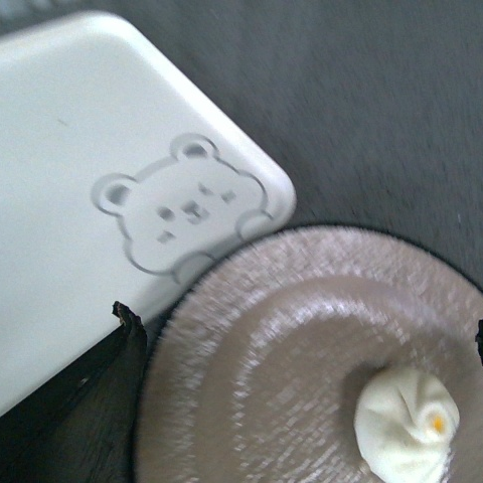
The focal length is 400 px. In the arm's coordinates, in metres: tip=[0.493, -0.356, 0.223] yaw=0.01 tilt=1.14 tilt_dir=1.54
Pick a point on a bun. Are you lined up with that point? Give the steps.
Bun: at (405, 423)
Spot straight below the gripper: (260, 430)
Error right in the image ~ 0.071 m
Error up in the image ~ 0.002 m
Image right, in the arm's axes = (cos(yaw), sin(yaw)) = (cos(0.01), sin(0.01)) = (1.000, 0.010)
Image up, in the arm's axes = (-sin(yaw), cos(yaw)) = (-0.010, 1.000)
Move = error right * image right + error up * image up = 0.071 * (1.000, 0.010) + 0.002 * (-0.010, 1.000) = (0.071, 0.003) m
Goal = tip + move = (0.493, -0.356) + (0.071, 0.003) = (0.564, -0.353) m
Distance to move = sqrt(0.071**2 + 0.003**2) = 0.071 m
Lined up (within 0.02 m)? 0.071 >= 0.02, so no
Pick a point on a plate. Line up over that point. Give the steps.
Plate: at (283, 353)
Spot straight below the gripper: (260, 430)
Error right in the image ~ 0.011 m
Error up in the image ~ 0.039 m
Image right, in the arm's axes = (cos(yaw), sin(yaw)) = (cos(0.01), sin(0.01)) = (1.000, 0.010)
Image up, in the arm's axes = (-sin(yaw), cos(yaw)) = (-0.010, 1.000)
Move = error right * image right + error up * image up = 0.011 * (1.000, 0.010) + 0.039 * (-0.010, 1.000) = (0.011, 0.039) m
Goal = tip + move = (0.493, -0.356) + (0.011, 0.039) = (0.504, -0.317) m
Distance to move = sqrt(0.011**2 + 0.039**2) = 0.041 m
Lined up before moving (within 0.02 m)? 0.041 >= 0.02, so no
